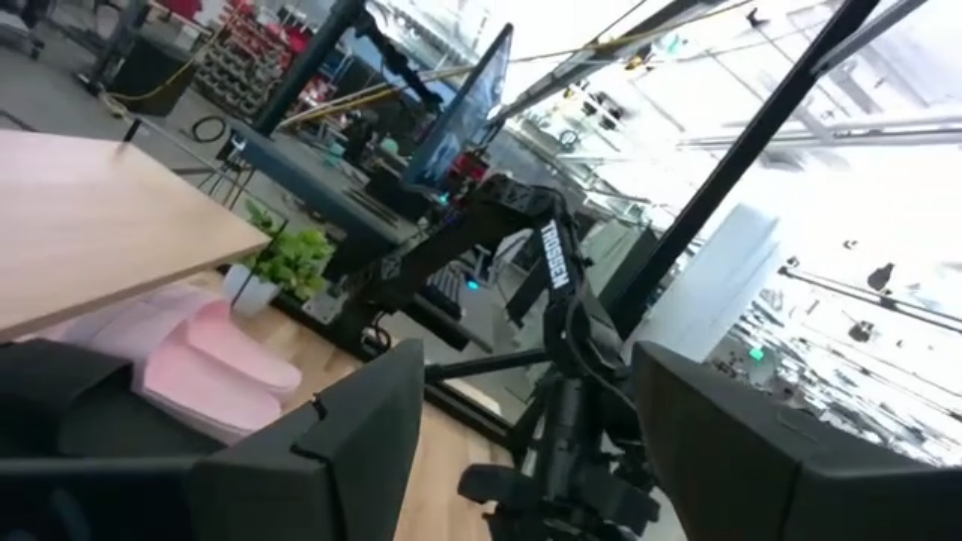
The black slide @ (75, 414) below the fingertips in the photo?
Yes.
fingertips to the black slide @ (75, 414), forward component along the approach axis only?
211 mm.
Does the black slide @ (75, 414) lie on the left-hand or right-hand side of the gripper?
Left.
